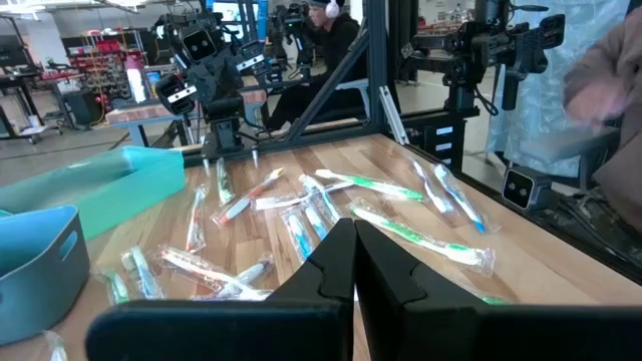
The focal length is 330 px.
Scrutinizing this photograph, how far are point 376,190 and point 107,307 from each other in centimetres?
38.4

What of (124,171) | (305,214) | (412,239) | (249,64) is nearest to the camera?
(412,239)

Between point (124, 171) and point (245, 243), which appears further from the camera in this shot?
point (124, 171)

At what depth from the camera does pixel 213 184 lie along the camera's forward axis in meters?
0.623

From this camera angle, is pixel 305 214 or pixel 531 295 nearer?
pixel 531 295

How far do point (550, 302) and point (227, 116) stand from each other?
0.645m

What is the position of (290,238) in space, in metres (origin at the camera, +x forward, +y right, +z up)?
(0.428, -0.043, -0.072)

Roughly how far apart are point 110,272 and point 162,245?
6.7cm

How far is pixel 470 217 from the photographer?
1.362 feet

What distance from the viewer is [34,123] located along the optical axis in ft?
13.627

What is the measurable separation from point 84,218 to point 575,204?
2.197ft

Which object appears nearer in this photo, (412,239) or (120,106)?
(412,239)

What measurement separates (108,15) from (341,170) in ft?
15.317

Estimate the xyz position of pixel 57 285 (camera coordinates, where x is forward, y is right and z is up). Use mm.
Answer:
(323, -266, -102)

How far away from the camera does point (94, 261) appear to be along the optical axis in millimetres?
424

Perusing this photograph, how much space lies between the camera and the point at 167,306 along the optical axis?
0.035 m

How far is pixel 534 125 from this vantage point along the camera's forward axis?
2.102m

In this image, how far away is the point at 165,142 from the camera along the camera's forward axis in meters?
2.115

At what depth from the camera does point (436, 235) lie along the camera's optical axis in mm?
398

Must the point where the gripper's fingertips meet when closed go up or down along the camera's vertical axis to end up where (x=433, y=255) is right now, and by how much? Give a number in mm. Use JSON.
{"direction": "down", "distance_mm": 60}

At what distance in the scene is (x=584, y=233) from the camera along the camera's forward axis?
0.367 meters

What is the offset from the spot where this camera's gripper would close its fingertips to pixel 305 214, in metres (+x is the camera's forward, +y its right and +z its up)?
(0.363, -0.036, -0.026)

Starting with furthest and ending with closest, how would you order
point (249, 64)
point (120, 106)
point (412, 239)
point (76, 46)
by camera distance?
1. point (76, 46)
2. point (120, 106)
3. point (249, 64)
4. point (412, 239)

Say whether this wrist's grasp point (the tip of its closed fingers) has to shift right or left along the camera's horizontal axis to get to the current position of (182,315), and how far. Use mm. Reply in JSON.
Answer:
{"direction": "left", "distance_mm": 25}

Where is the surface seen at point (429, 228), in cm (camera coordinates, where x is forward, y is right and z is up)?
(41.3, 13.6, -5.7)

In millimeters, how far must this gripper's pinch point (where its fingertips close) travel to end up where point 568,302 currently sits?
284

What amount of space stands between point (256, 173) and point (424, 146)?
450 millimetres
